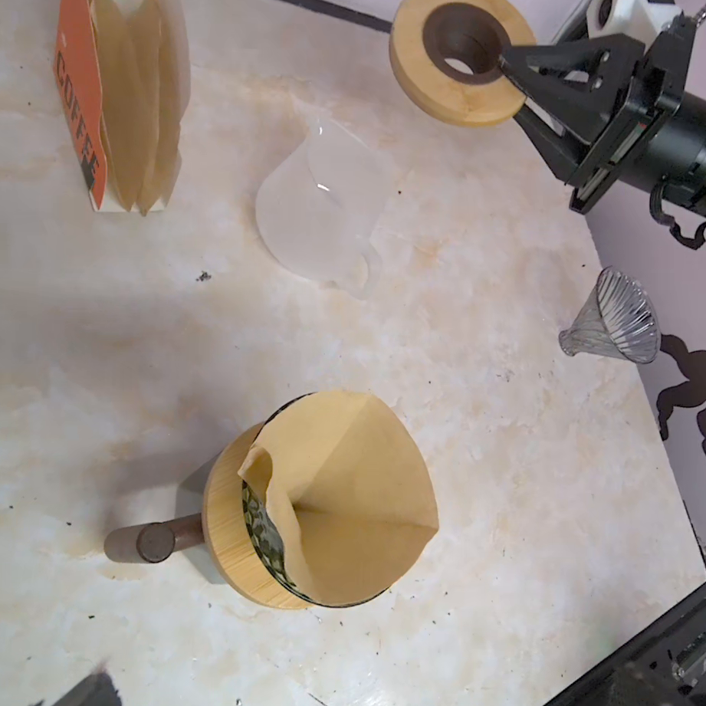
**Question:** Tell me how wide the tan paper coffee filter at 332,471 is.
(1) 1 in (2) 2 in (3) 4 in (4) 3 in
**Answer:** (3)

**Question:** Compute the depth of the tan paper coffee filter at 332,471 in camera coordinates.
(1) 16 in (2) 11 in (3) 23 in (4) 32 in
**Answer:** (2)

